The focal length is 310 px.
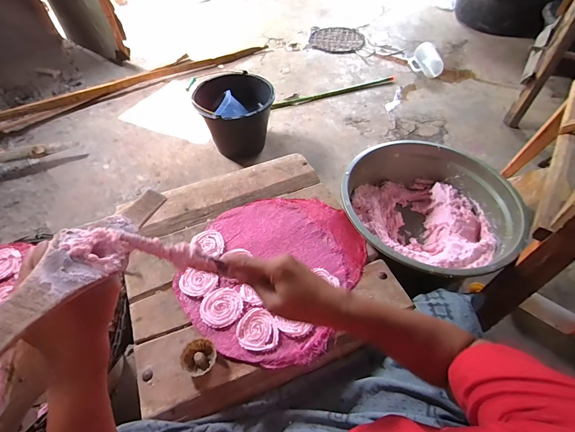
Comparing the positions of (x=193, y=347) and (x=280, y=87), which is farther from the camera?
(x=280, y=87)

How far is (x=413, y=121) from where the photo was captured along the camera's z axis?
152.4cm

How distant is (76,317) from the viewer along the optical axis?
30.2 centimetres

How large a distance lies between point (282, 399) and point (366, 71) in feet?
5.684

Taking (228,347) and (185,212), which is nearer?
(228,347)

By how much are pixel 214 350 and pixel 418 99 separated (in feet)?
5.063

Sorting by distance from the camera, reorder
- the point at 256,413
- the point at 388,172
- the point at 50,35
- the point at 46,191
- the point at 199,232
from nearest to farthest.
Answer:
the point at 256,413
the point at 199,232
the point at 388,172
the point at 46,191
the point at 50,35

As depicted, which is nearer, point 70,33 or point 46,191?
point 46,191

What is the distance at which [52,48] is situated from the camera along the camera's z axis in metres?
1.949

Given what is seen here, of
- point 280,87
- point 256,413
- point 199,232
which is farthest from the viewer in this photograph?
point 280,87

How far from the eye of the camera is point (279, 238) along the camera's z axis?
70.7cm

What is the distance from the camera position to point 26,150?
4.367 ft

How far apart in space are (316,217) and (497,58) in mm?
1694

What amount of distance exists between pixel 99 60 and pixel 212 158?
1229mm

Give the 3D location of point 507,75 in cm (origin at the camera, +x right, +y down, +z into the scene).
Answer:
(112.6, -71.8, 160.2)

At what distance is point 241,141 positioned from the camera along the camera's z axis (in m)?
1.290

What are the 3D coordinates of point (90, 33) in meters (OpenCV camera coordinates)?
(-1.167, -1.082, 1.856)

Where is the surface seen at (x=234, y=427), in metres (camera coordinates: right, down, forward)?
(-0.086, 0.347, 0.513)

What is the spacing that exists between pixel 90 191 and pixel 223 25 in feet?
5.470

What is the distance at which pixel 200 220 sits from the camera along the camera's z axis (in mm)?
764

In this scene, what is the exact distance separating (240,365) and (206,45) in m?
2.033

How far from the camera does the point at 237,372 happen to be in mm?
534

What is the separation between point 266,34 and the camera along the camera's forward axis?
2.110 metres
